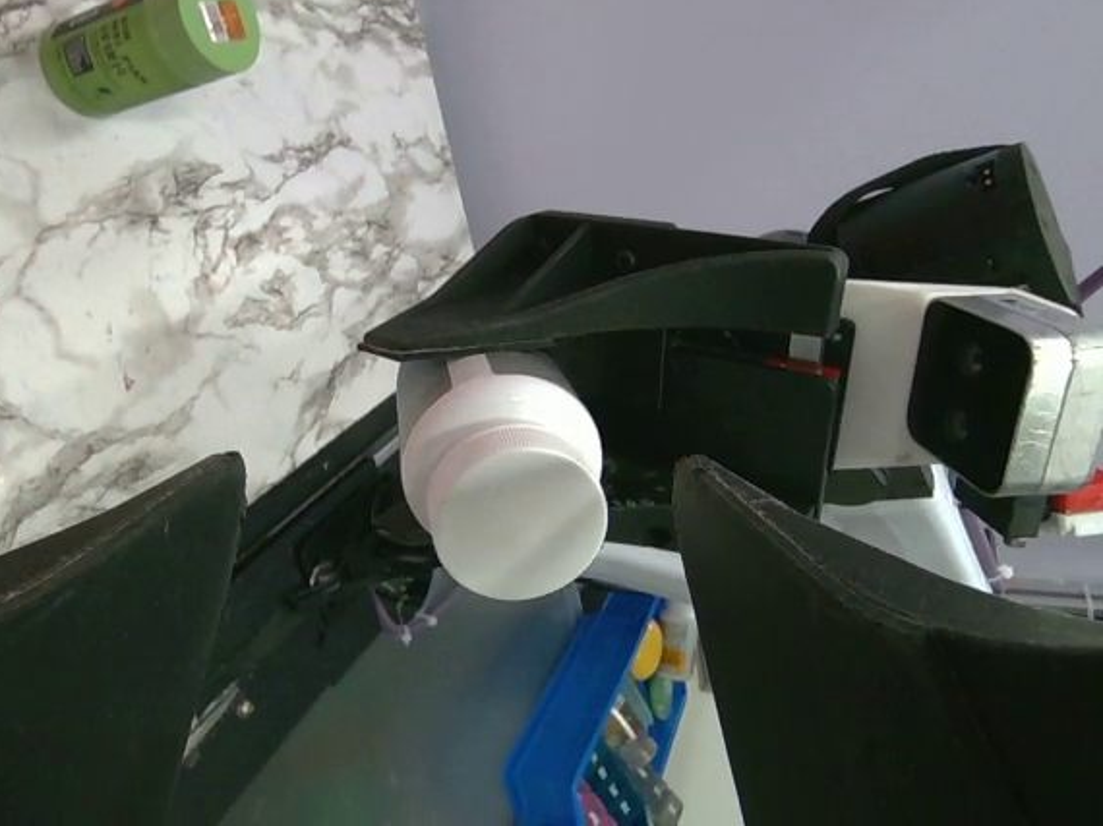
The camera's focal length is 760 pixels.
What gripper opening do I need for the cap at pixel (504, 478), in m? 0.039 m
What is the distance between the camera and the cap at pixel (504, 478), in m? 0.161 m
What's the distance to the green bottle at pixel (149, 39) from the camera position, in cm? 34.6 cm
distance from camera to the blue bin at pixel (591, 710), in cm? 80.1 cm
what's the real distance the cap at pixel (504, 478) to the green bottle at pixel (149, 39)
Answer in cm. 30.1 cm
